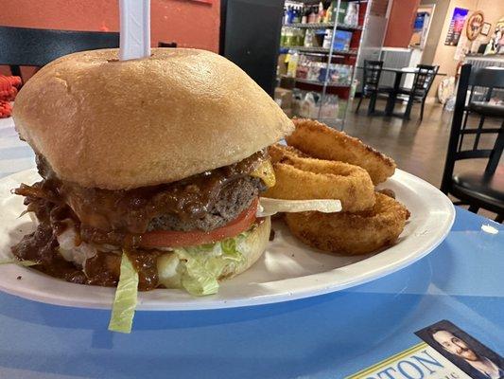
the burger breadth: 11.4cm
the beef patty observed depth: 23.4cm
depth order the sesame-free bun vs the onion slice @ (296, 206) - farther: the onion slice
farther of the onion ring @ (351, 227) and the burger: the onion ring
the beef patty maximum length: 10.4cm
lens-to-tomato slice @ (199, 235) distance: 24.7cm
